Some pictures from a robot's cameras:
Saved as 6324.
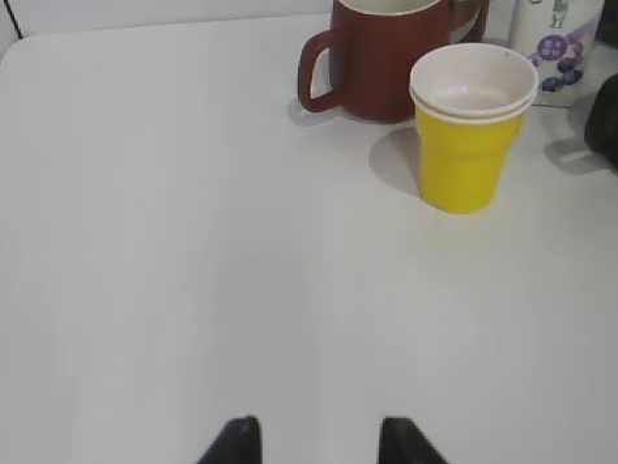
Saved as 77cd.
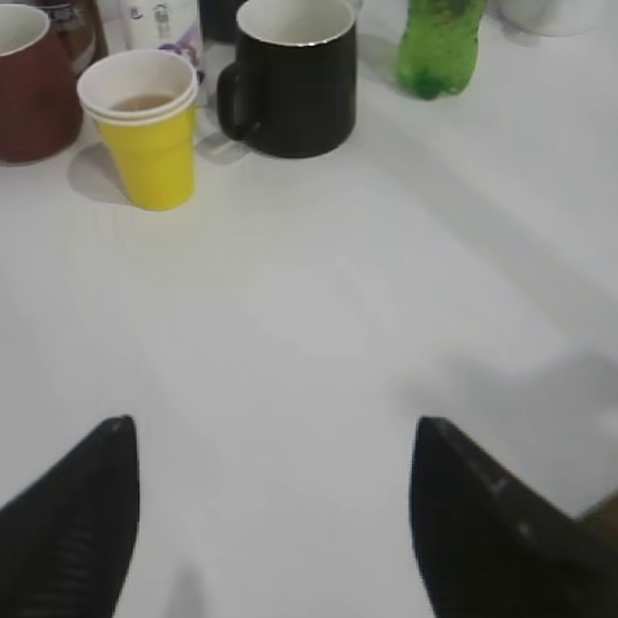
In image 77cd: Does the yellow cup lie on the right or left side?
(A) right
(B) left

(B)

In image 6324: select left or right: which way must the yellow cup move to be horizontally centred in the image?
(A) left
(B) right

(A)

